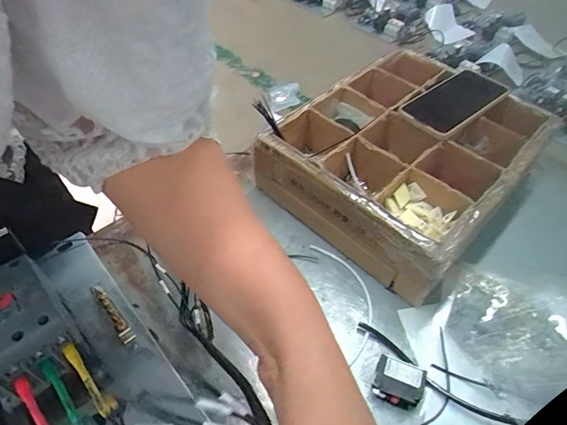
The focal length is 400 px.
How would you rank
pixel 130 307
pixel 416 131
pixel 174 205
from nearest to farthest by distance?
pixel 174 205 < pixel 130 307 < pixel 416 131

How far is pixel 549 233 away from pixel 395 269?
259mm

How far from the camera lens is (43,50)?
0.189 metres

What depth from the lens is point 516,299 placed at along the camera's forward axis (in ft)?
1.559

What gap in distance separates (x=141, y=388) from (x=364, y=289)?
27.3 cm

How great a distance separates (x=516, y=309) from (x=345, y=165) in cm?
26.9

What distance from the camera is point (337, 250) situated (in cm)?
52.5

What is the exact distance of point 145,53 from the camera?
0.200 m

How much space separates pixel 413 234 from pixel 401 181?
0.293ft

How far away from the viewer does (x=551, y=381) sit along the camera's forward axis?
39.1cm

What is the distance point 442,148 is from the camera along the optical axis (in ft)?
1.677

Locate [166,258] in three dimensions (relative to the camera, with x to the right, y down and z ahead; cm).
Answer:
(-8.1, 3.2, 27.6)

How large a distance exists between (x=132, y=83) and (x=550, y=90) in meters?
2.385

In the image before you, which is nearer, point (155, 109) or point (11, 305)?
point (155, 109)

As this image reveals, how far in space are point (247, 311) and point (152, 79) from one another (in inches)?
5.66

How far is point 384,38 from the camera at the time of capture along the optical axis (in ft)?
7.217

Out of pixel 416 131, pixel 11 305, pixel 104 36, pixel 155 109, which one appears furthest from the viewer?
pixel 416 131

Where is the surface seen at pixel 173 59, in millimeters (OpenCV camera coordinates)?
(-57, -80, 207)

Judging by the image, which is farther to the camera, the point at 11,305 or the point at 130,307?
the point at 130,307

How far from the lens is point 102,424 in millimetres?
375

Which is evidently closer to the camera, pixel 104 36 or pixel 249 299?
pixel 104 36

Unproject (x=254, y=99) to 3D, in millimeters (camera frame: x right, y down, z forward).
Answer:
(-37, -146, 510)

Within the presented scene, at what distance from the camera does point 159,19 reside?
0.185 metres
